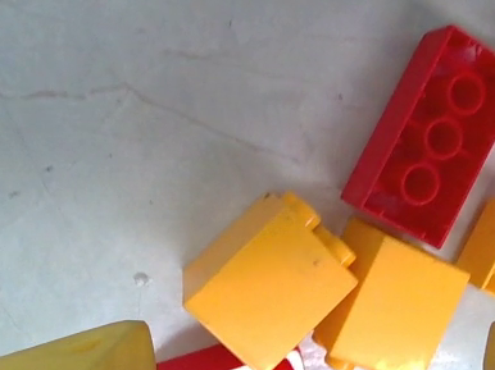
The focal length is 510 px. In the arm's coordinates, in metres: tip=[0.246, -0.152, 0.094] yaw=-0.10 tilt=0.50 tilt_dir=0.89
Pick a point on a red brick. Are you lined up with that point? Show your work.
Red brick: pixel (432, 135)
Spot straight below the gripper: (269, 282)
Gap right in the picture ≈ 0.055 m
Gap up in the picture ≈ 0.040 m
Picture right, in the arm's axes = (cos(yaw), sin(yaw)) = (cos(-0.10), sin(-0.10)) = (0.995, -0.100)
Picture up, in the arm's axes = (-sin(yaw), cos(yaw)) = (0.100, 0.995)
Move = gap right × picture right + gap up × picture up = 0.055 × (0.995, -0.100) + 0.040 × (0.100, 0.995) = (0.059, 0.034) m
New position = tip + move = (0.246, -0.152) + (0.059, 0.034) = (0.305, -0.118) m
Length of the move = √(0.059² + 0.034²) = 0.068 m
Lined up (within 0.02 m)? 0.068 ≥ 0.02, so no
